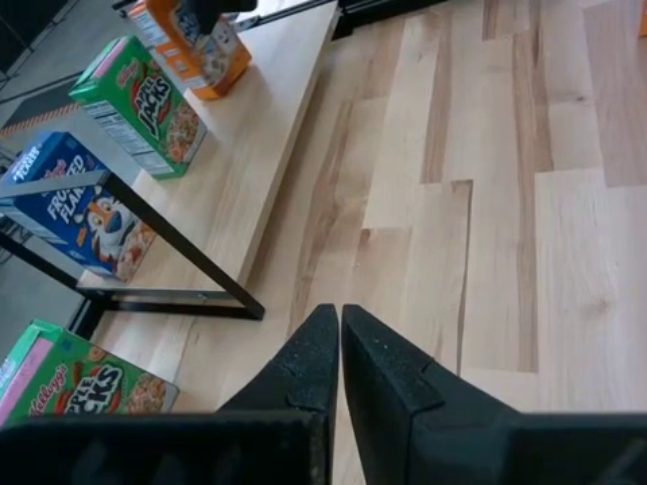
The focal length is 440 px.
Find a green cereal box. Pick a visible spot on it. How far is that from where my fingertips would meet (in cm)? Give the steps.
Where the fingertips would meet: at (339, 322), depth ~ 11.0 cm
Green cereal box: at (126, 93), depth ~ 39.5 cm
Forward = object depth - fingertip depth = 39.5 - 11.0 = 28.5 cm
Right of the fingertips ~ -16.7 cm
Down from the fingertips ~ -15.8 cm
Straight-line distance = sqrt(forward**2 + right**2 + down**2) = sqrt(28.5**2 + (-16.7)**2 + (-15.8)**2) = 36.6 cm
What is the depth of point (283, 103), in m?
0.451
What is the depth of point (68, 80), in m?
3.683
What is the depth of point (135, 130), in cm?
40.5
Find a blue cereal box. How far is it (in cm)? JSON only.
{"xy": [77, 217], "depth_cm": 35.0}
